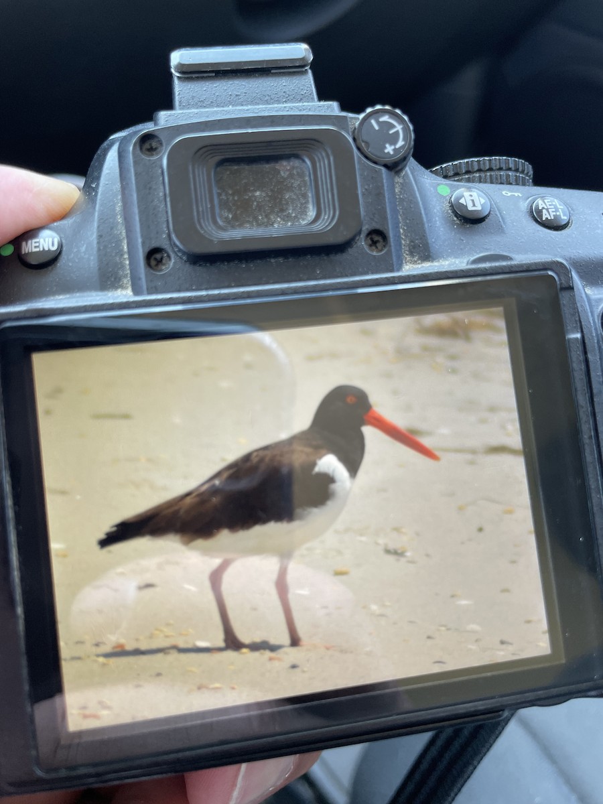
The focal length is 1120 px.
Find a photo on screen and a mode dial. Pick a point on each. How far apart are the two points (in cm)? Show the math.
Photo on screen: at (329, 533), depth ≈ 14.7 cm
Mode dial: at (487, 170), depth ≈ 15.9 cm
Difference across the image ≈ 5.5 cm
Depth difference = 15.9 - 14.7 = 1.2 cm
Total distance = sqrt(difference across the image^2 + depth difference^2) = sqrt(5.5^2 + 1.2^2) = 5.6 cm
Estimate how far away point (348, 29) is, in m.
0.175
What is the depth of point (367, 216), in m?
0.147
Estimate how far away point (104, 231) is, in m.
0.145
